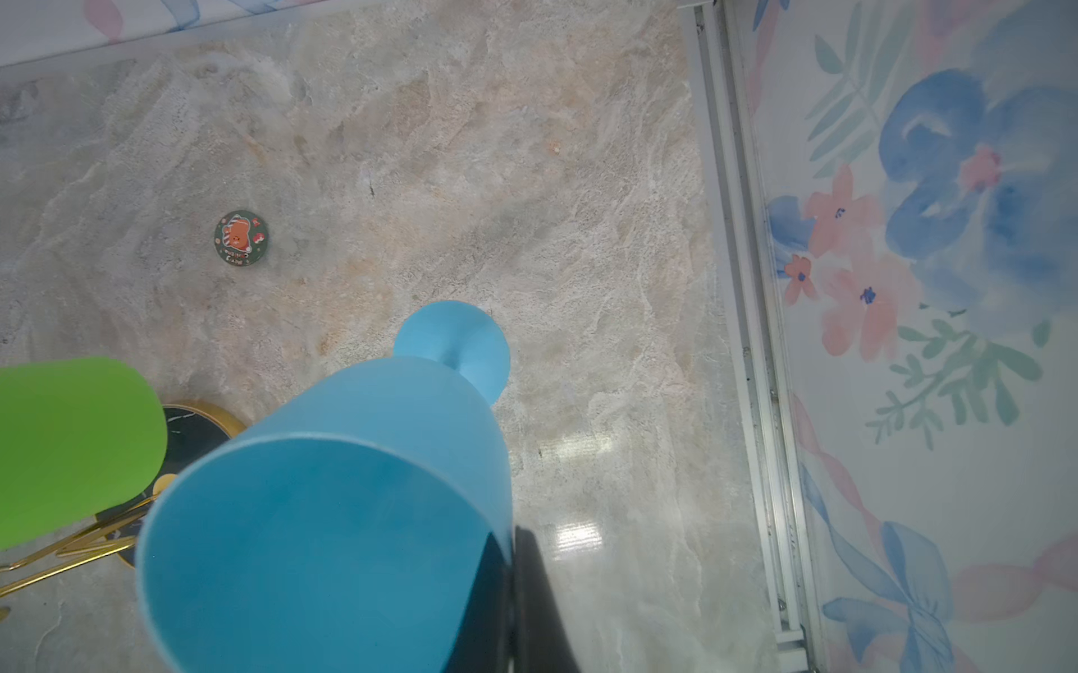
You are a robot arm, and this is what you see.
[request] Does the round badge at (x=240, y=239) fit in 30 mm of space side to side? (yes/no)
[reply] no
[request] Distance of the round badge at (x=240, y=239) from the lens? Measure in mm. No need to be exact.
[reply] 355
